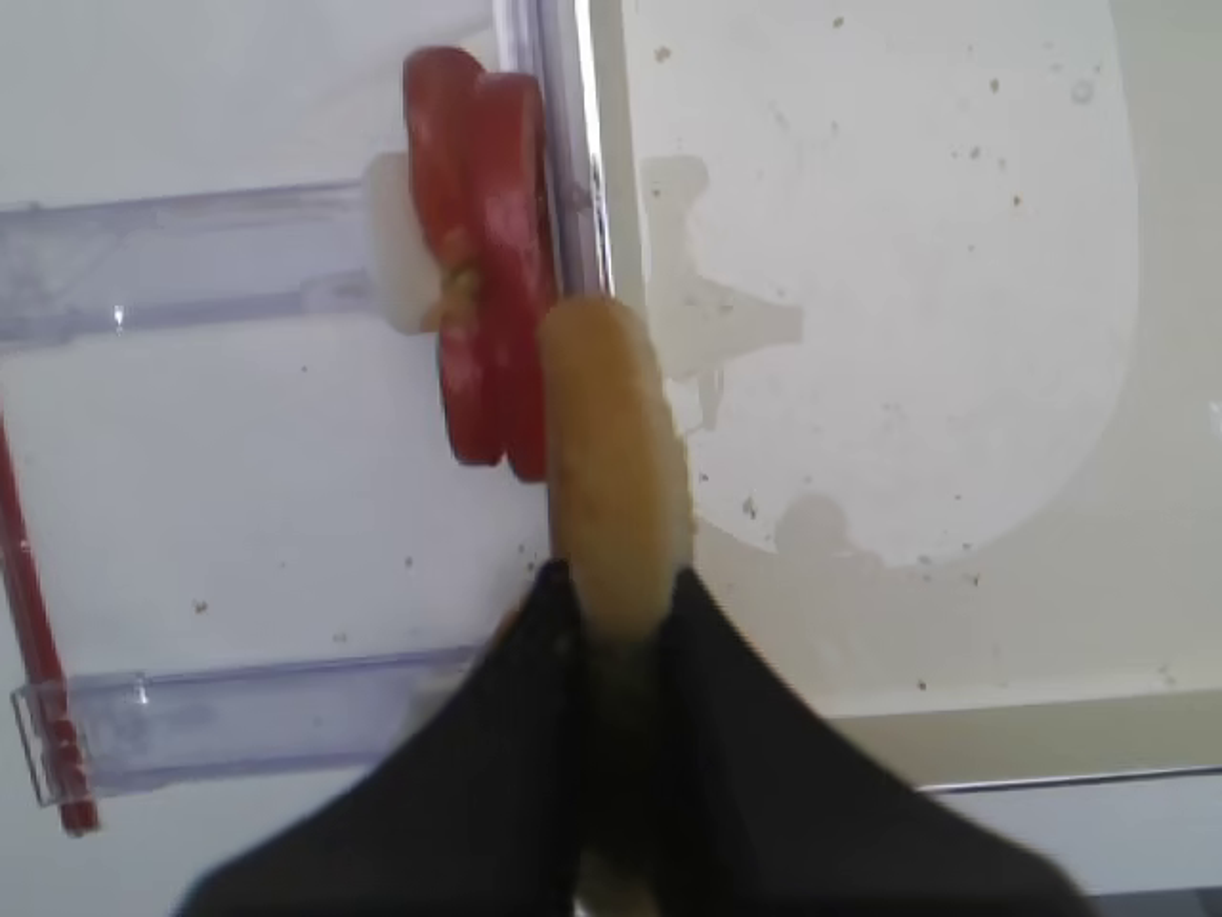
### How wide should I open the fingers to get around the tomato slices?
approx. 2.5 centimeters

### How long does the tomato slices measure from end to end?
approx. 8.8 centimeters

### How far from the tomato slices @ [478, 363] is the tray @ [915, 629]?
approx. 15.7 centimeters

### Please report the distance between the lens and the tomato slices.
approx. 20.2 centimeters

